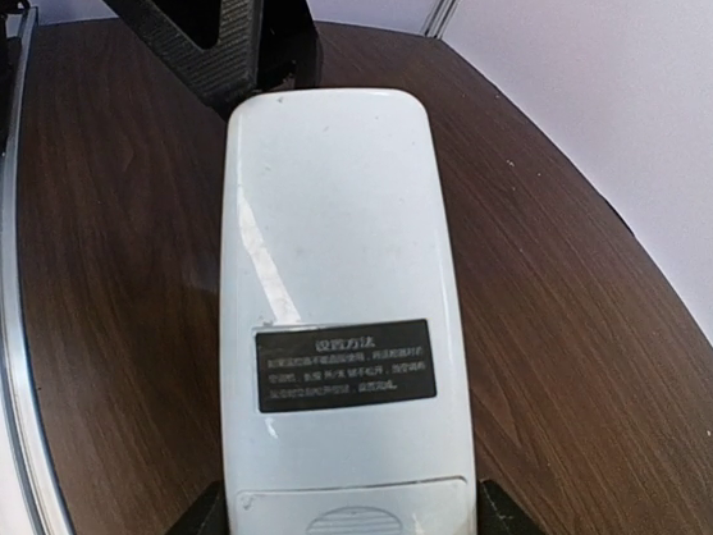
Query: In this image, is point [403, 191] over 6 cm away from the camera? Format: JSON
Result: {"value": true}
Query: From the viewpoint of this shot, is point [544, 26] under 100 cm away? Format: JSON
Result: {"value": true}
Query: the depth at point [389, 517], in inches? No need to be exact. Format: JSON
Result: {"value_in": 3}
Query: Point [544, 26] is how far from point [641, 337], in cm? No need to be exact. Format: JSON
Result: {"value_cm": 55}
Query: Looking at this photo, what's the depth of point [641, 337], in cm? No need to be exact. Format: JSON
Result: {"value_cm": 41}
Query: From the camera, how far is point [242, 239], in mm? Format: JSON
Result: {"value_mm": 90}
